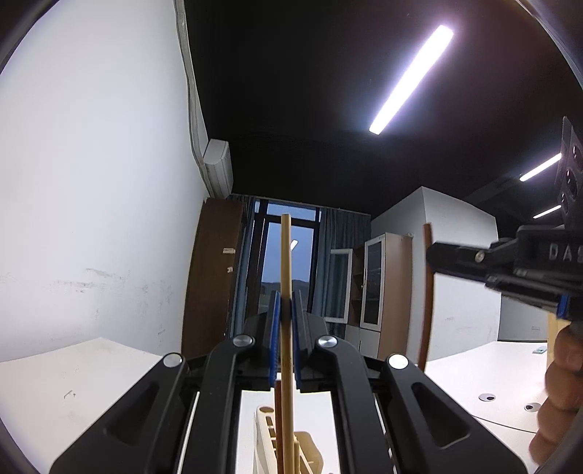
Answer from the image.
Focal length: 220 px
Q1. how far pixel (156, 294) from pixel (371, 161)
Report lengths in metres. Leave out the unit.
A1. 2.51

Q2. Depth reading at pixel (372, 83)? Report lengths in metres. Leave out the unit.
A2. 1.38

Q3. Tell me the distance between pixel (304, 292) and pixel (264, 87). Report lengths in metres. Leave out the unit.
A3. 2.72

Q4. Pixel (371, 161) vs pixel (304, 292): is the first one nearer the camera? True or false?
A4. True.

